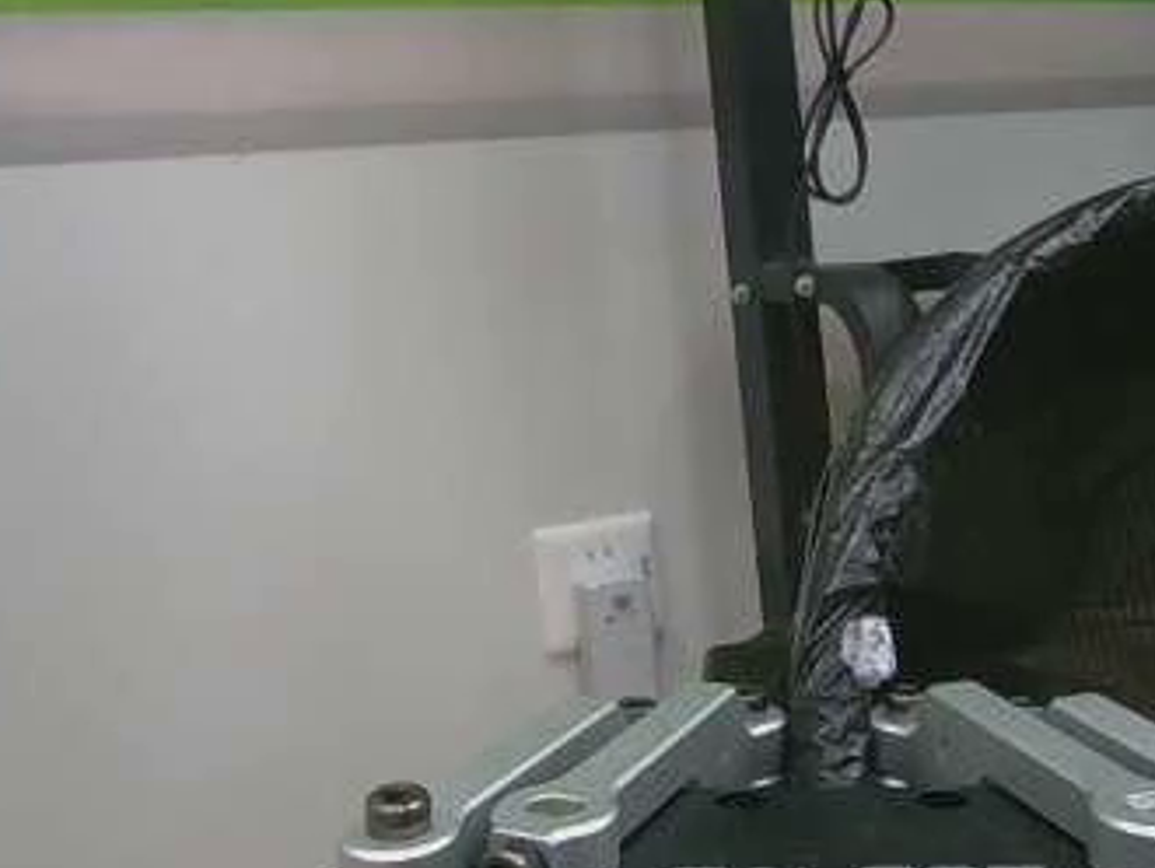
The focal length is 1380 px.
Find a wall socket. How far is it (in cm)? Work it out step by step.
Pixel: (589, 568)
Edges: (541, 611), (657, 602)
Span in pixels = sqrt((657 - 541)**2 + (611 - 602)**2) = 116 px
True span ~ 7.7 cm
Distance from the camera = focal length * true span / span in pixels = 1380 * 7.7 / 116 = 91.6 cm
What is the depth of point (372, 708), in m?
0.859
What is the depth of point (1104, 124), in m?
1.115
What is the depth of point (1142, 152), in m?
1.131
